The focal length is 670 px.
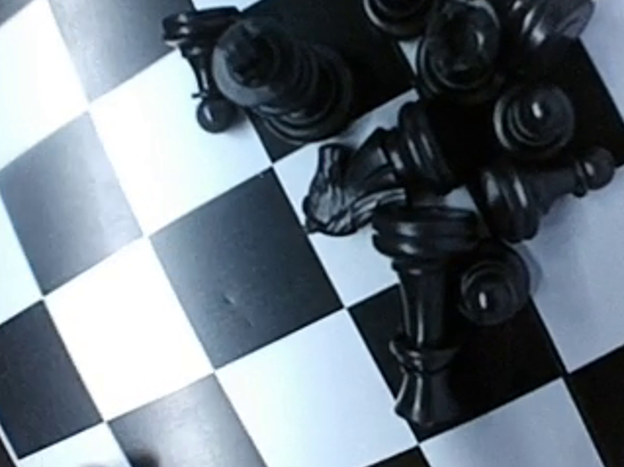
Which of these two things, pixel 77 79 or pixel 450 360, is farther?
pixel 77 79

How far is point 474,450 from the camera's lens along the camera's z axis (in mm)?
126

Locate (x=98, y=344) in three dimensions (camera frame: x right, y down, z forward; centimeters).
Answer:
(-4.8, 2.5, 14.3)

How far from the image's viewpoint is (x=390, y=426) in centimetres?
12.9

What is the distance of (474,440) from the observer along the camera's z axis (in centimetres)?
12.6

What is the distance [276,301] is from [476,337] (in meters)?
0.04

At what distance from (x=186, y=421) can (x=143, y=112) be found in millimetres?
66

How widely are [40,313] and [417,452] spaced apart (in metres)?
0.09

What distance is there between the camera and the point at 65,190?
0.465 ft

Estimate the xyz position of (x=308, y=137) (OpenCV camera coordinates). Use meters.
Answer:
(-0.001, -0.018, 0.123)

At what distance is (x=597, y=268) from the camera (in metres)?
0.12

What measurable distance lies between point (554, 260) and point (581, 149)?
22 mm

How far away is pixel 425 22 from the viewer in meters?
0.12

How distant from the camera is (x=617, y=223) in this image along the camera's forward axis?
11.7 cm

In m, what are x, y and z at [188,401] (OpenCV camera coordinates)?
(-0.027, 0.036, 0.139)

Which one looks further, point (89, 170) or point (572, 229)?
point (89, 170)

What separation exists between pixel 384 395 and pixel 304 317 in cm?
2.2

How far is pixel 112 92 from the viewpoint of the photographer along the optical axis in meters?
0.14

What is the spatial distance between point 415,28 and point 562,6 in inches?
1.13

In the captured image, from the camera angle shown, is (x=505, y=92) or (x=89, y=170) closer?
(x=505, y=92)

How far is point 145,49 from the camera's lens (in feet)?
0.44
